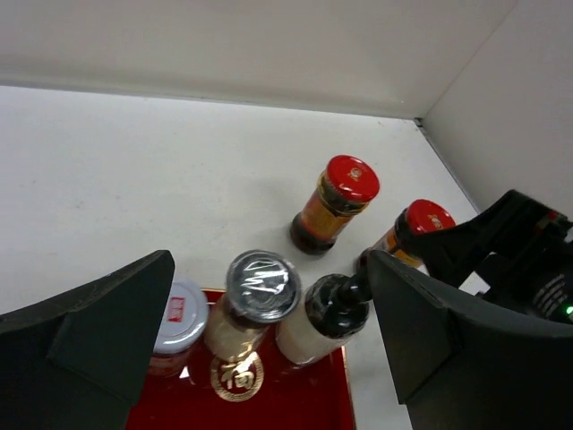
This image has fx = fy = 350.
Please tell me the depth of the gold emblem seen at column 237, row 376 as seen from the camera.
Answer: Roughly 35.6 cm from the viewpoint.
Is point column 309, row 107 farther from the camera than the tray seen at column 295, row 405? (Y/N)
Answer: Y
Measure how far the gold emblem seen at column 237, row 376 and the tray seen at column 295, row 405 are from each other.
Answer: Estimated: 6.7 cm.
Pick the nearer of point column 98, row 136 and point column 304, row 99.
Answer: point column 98, row 136
